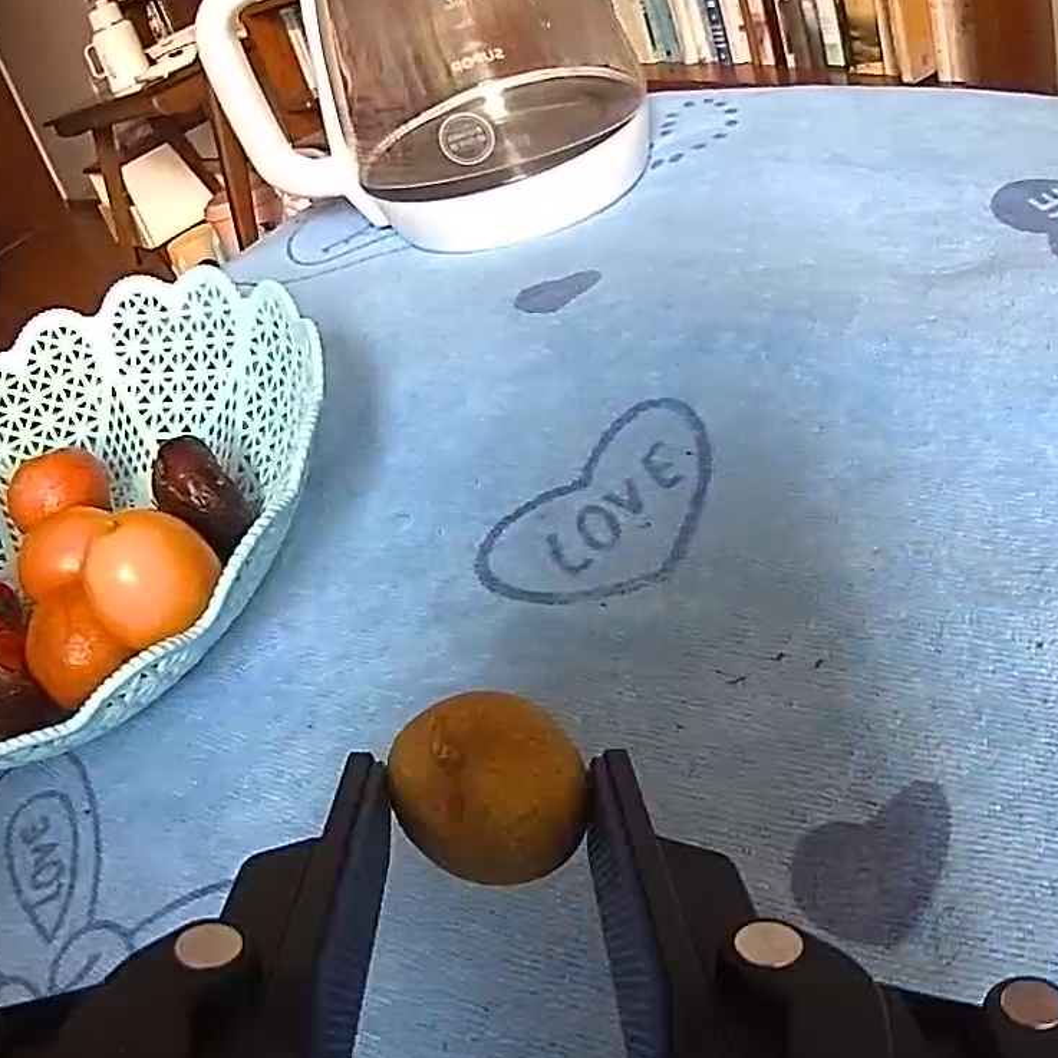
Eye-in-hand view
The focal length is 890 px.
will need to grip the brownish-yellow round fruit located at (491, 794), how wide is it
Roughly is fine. 0.03m
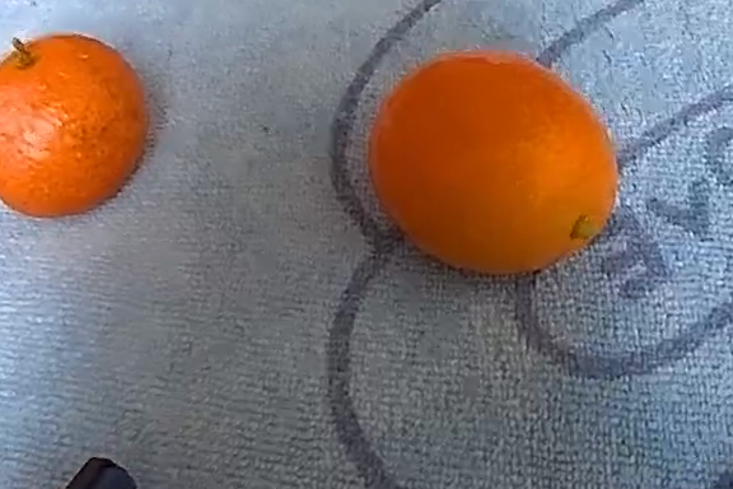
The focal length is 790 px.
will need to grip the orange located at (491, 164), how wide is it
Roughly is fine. 0.04m
